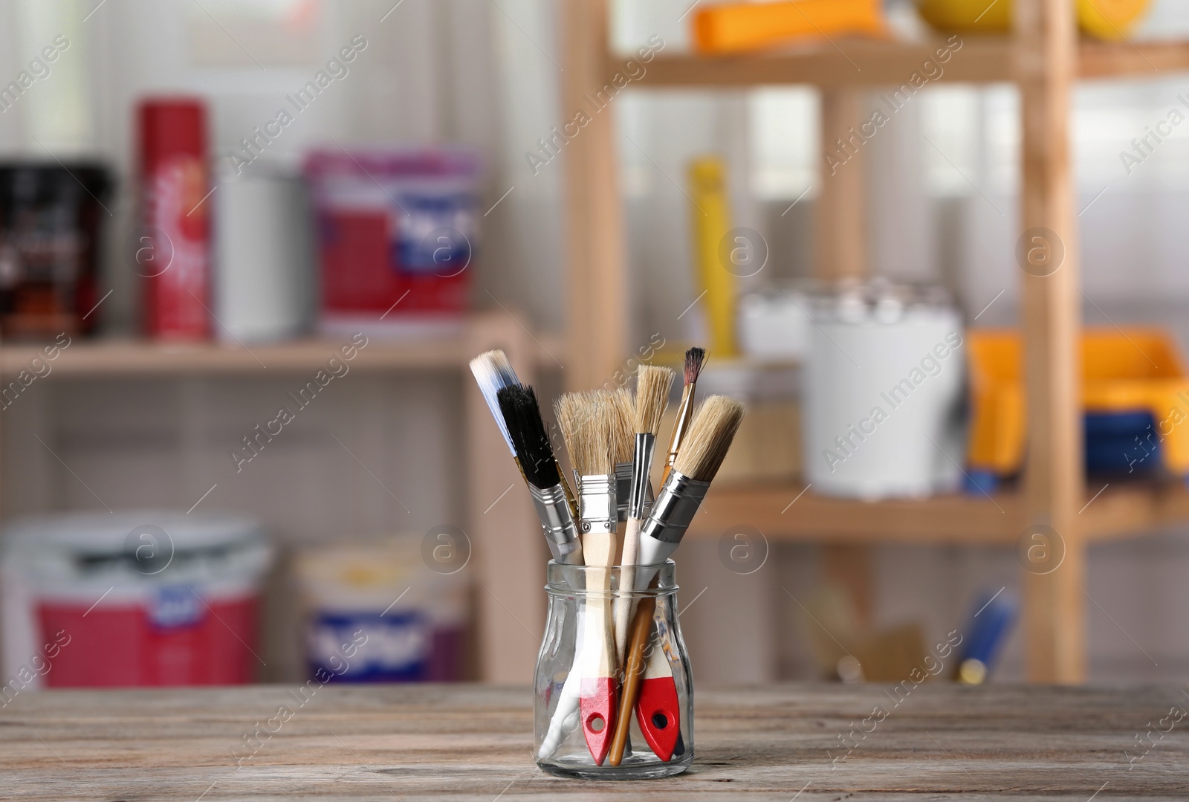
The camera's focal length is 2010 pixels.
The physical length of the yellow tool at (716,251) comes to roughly 0.2 meters.
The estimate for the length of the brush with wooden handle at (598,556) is 0.2 meters.
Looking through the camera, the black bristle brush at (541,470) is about 1.1 meters away.
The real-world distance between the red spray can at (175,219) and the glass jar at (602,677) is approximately 1.1 meters.
